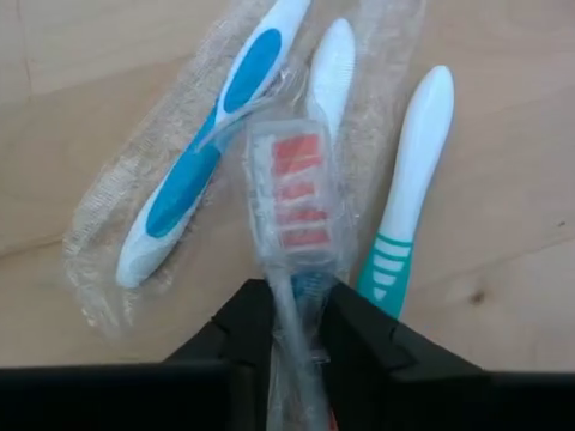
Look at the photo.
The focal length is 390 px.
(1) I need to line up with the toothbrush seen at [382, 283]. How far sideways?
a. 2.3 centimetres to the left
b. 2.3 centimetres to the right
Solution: b
